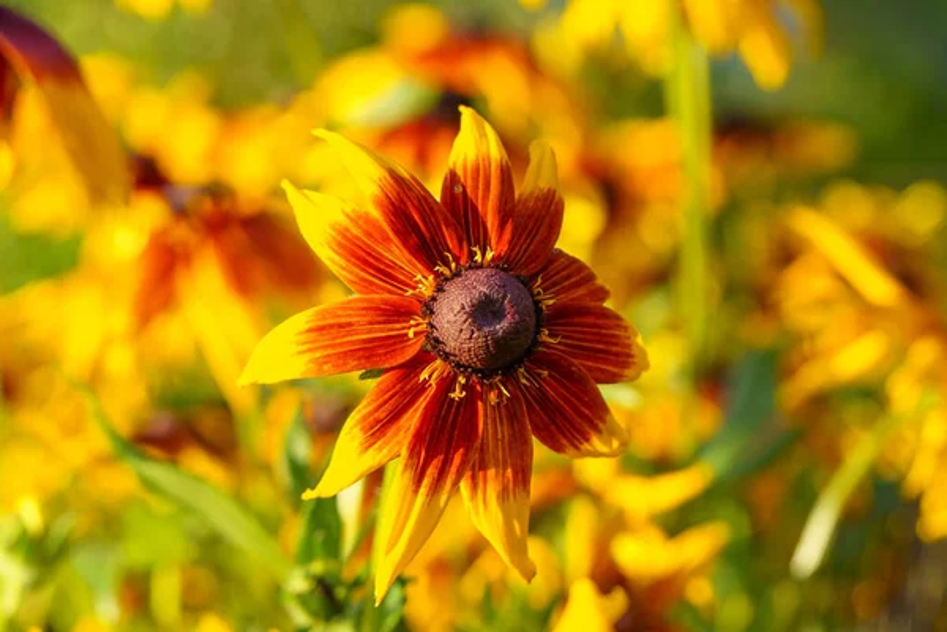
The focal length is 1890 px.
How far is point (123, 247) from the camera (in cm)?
46.8
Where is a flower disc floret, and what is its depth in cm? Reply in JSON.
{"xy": [482, 321], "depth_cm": 31.9}
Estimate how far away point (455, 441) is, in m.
0.32
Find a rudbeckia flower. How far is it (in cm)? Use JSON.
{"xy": [455, 340], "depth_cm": 32.1}
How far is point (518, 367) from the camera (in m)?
0.33
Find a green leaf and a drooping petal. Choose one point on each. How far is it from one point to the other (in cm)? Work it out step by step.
Green leaf: at (196, 498), depth ≈ 36.0 cm
Drooping petal: at (425, 479), depth ≈ 31.4 cm
Offset across the image ≈ 4.5 cm
Depth offset = 36.0 - 31.4 = 4.6 cm
Total distance = sqrt(offset across the image^2 + depth offset^2) = sqrt(4.5^2 + 4.6^2) = 6.4 cm
